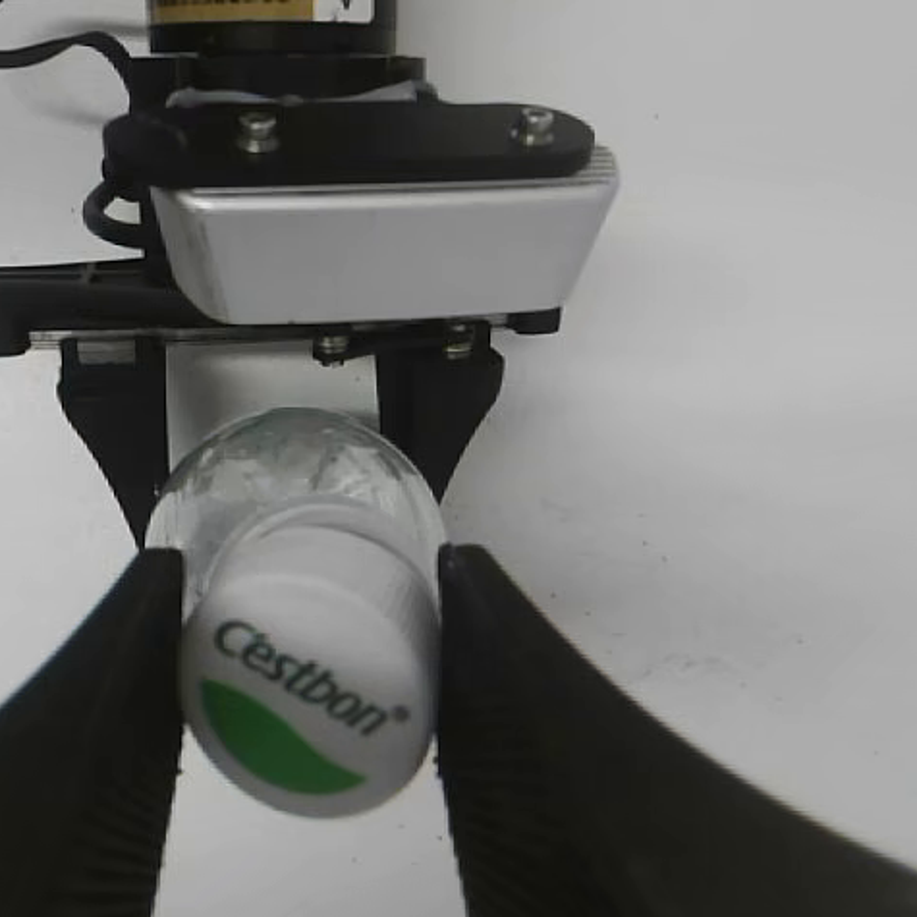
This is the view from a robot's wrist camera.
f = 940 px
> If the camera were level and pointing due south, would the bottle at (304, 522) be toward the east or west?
east
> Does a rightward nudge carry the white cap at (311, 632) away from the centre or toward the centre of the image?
toward the centre
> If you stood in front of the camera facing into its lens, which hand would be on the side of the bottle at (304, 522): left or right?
right
